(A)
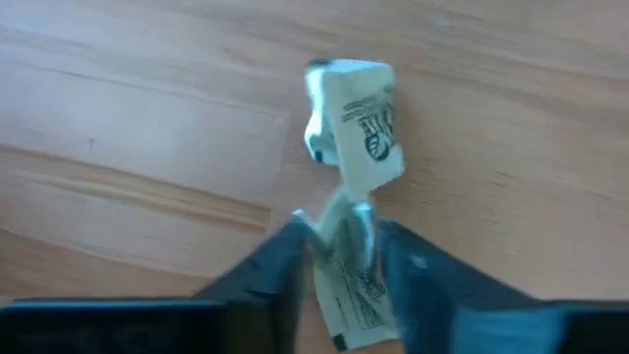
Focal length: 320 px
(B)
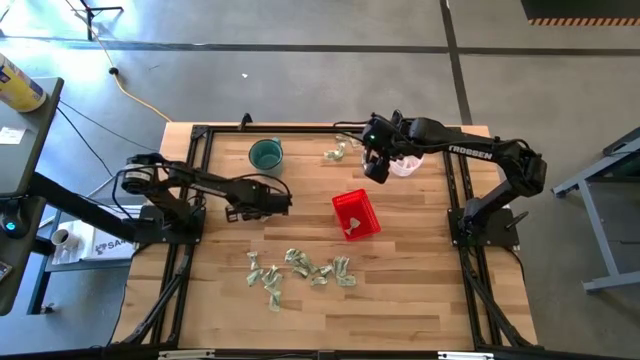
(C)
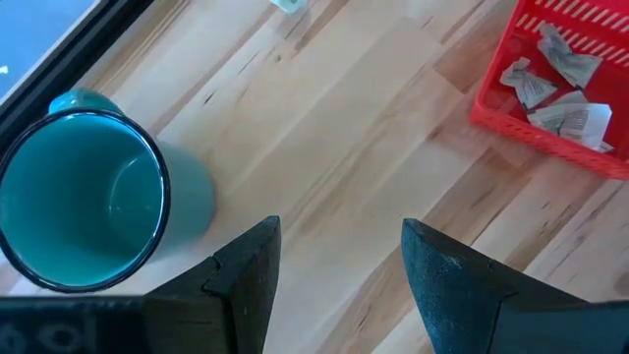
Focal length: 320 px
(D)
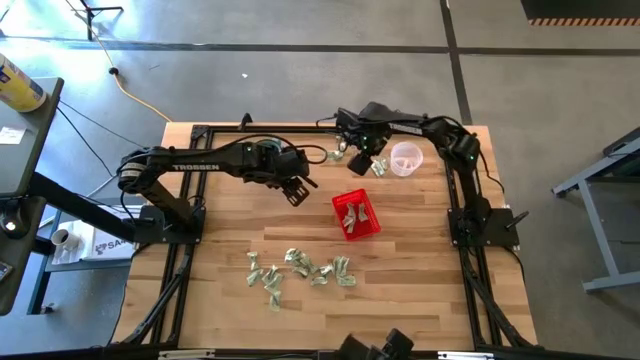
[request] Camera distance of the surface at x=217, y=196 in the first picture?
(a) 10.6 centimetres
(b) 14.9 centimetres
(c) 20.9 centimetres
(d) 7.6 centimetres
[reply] a
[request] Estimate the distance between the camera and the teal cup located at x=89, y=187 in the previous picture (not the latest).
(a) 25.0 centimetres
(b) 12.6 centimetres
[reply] a
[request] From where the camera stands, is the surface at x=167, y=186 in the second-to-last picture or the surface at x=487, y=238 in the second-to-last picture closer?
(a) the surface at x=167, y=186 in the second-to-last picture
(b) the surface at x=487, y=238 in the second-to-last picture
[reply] a
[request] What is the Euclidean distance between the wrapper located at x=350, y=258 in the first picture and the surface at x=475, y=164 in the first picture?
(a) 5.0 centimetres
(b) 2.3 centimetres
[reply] a
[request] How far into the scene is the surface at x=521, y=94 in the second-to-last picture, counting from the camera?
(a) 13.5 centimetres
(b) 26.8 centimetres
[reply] b
